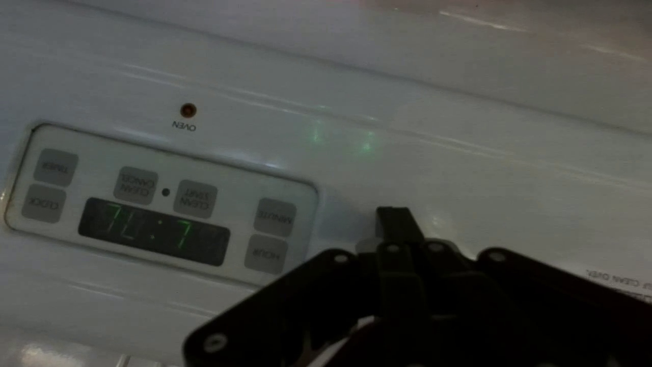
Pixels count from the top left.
The keypad at pixel (166, 175) measures 0.053 m across.
In real life, the keypad at pixel (166, 175) is about 0.144 m long.
The keypad at pixel (166, 175) is at a depth of 0.183 m.
